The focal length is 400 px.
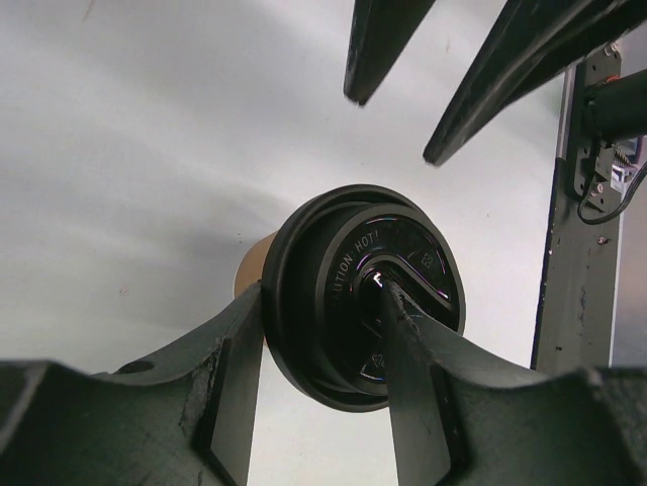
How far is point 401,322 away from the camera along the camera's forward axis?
0.343ft

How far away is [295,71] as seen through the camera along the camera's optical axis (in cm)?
25.3

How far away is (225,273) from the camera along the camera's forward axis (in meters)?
0.221

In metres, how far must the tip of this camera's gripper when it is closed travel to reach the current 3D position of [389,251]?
0.030

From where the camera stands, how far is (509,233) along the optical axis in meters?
0.347

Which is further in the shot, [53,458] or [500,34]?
[500,34]

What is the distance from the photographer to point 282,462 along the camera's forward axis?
8.99 inches

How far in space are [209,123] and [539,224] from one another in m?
0.308

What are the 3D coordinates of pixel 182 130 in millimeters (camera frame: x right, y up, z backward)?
(-79, 63, -215)

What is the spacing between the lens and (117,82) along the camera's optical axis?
0.659ft

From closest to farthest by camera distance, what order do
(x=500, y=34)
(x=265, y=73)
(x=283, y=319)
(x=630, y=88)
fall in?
(x=500, y=34) < (x=283, y=319) < (x=265, y=73) < (x=630, y=88)

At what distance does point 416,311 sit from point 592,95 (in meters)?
0.423

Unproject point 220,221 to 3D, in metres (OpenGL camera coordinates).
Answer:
(-0.060, 0.014, -0.222)

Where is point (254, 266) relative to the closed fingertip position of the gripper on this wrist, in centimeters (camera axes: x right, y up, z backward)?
(-3.8, 0.6, -6.8)

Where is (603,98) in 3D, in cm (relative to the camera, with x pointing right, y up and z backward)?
(28.1, 15.0, -39.8)

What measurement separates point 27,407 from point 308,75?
25.6 centimetres

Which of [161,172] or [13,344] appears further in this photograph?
[161,172]

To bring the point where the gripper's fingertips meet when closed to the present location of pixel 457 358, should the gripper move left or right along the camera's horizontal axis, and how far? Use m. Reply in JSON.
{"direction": "right", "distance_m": 0.028}

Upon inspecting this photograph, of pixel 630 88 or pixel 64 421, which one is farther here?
pixel 630 88

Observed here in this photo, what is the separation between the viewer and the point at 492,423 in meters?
0.052

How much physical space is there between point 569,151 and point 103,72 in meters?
0.409

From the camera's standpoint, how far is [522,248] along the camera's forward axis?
354mm

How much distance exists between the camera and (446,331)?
0.319ft

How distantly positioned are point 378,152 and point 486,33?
179 mm

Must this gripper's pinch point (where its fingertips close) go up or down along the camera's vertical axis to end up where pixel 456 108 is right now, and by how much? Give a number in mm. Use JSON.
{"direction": "up", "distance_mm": 57}

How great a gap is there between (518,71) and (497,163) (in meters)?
0.259

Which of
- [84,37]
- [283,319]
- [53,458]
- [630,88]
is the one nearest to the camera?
[53,458]
